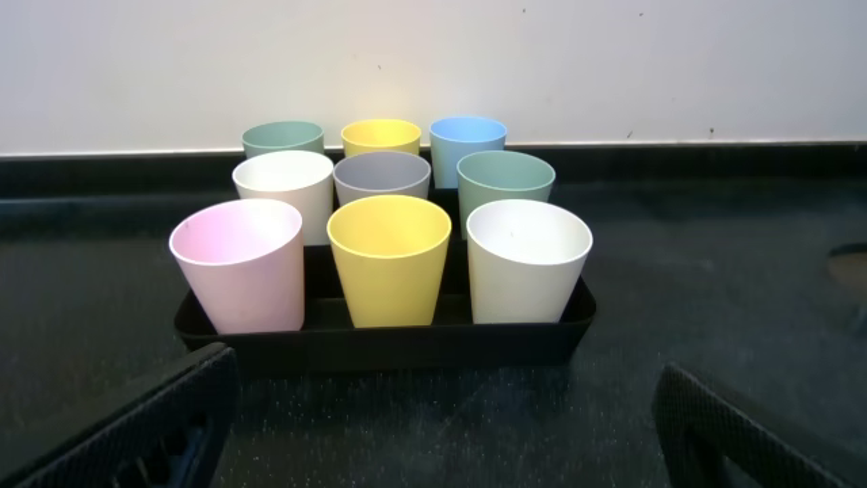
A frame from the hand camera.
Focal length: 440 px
### To guide a person at the camera from the teal cup located at 501,175 to the pink cup located at 236,244, do I say go left or right?
Left.

### If the teal cup located at 501,175 tows the pink cup located at 236,244 behind it, which way is the pair heading in the image, right or left?
Right.

